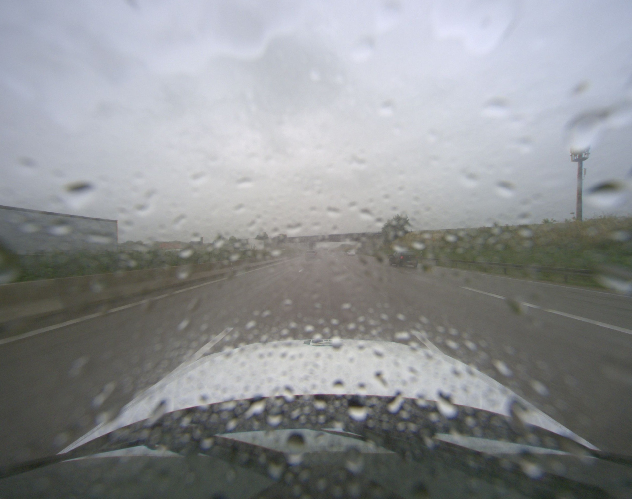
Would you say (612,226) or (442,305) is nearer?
(442,305)

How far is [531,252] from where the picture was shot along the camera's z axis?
18.1 metres

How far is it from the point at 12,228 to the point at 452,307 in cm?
2319

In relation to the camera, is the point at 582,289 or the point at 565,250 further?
the point at 565,250

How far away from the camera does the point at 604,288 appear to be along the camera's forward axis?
9.51 m

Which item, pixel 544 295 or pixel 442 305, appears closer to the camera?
pixel 442 305

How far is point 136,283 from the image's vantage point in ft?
28.6

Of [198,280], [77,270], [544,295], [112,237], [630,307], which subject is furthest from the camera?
[112,237]

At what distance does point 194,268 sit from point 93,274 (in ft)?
16.1

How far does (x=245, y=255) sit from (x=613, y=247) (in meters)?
24.7

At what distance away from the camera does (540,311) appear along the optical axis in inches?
223

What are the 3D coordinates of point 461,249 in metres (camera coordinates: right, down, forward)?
(17.25, -0.03, 28.19)

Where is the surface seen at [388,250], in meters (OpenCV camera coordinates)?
(18.37, 0.23, 60.04)

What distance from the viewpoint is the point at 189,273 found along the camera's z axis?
1244 cm

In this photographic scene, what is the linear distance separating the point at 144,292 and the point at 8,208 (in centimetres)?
1358

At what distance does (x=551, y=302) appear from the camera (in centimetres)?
662

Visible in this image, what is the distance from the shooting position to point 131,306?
22.8 ft

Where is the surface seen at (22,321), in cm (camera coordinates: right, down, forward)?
(-644, 156, 542)

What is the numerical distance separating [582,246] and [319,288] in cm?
1783

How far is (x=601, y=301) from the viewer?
674cm

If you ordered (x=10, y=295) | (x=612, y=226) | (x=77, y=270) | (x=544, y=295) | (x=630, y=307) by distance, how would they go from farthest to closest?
(x=612, y=226) → (x=544, y=295) → (x=77, y=270) → (x=630, y=307) → (x=10, y=295)

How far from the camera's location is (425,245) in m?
40.6

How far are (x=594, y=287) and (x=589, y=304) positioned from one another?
16.4ft
